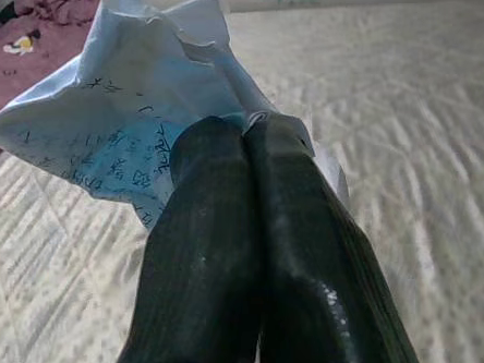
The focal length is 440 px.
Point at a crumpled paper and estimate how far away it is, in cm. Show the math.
Position in the image: (120, 123)
Edge pixels: (68, 180), (223, 16)
Size in pixels = √((223 − 68)² + (180 − 16)²) = 226 px
Real size ≈ 5.8 cm
Distance from the camera = focal length × real size ÷ size in pixels = 440 × 5.8 ÷ 226 = 11.3 cm
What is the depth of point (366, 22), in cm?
109.7
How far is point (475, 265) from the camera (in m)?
0.475
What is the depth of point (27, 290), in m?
0.532
